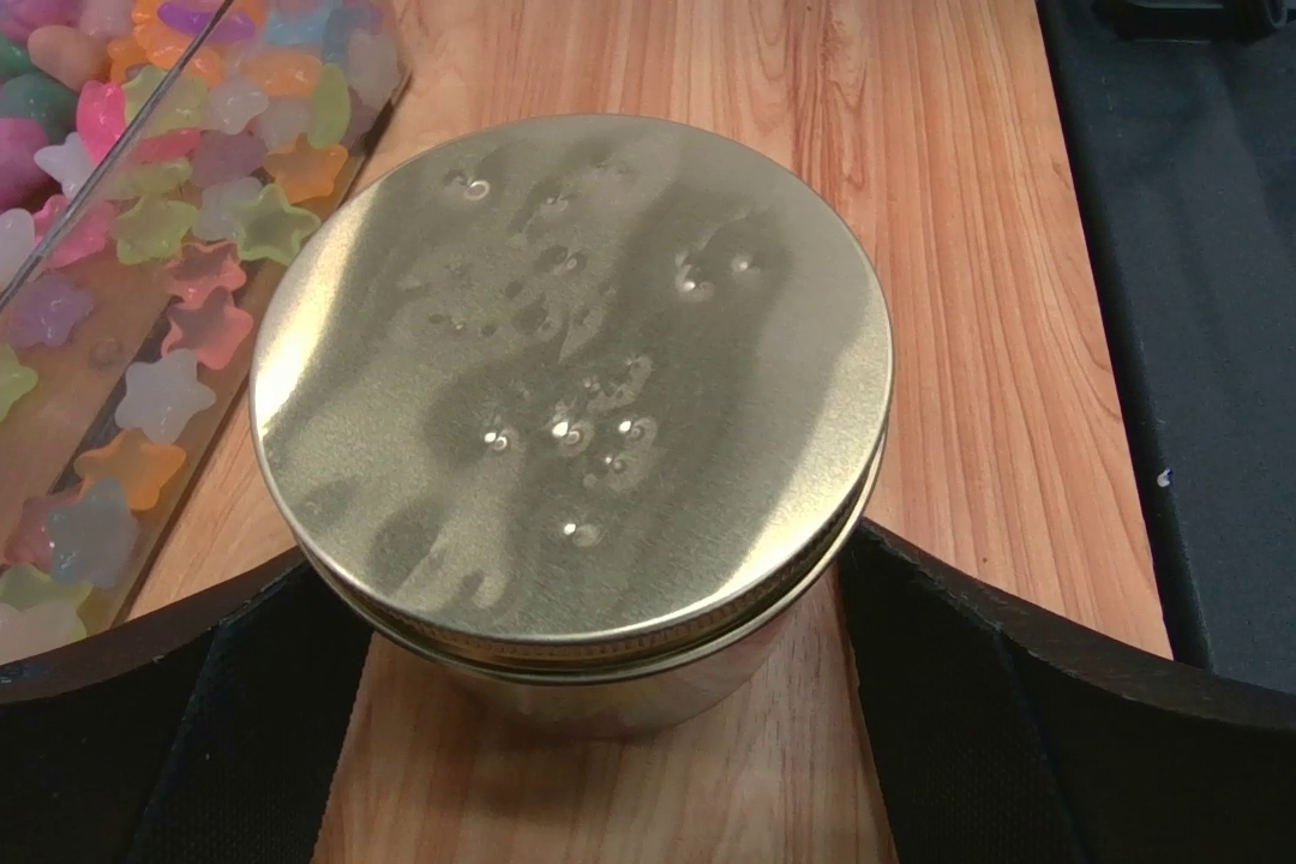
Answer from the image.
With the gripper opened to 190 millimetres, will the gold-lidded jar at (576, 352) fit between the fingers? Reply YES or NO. YES.
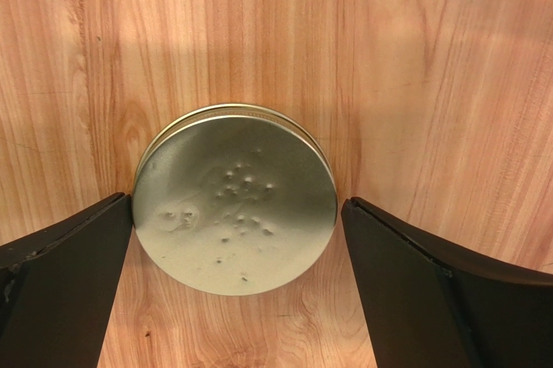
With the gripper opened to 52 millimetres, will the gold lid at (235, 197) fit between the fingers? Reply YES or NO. NO.
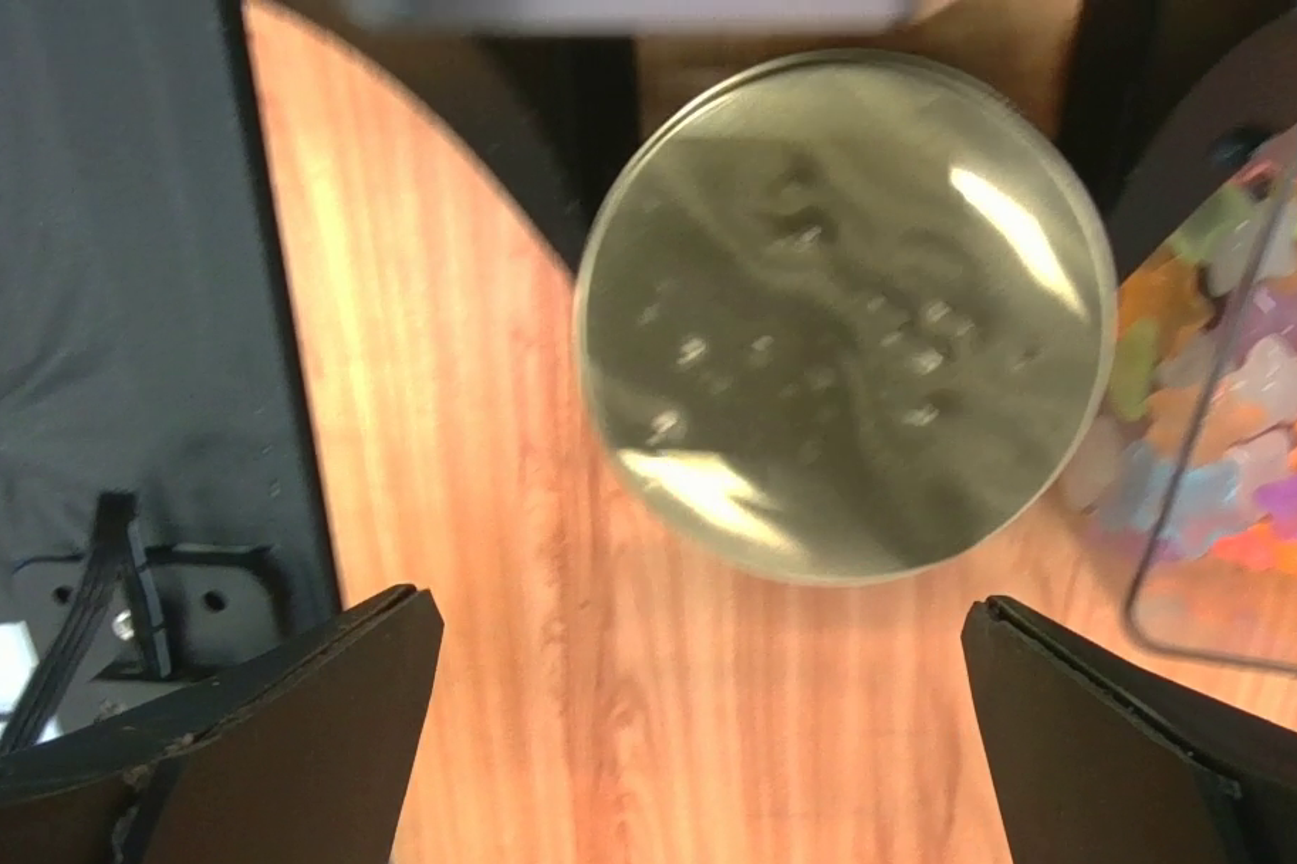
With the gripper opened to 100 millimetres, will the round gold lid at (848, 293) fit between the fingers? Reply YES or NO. YES.
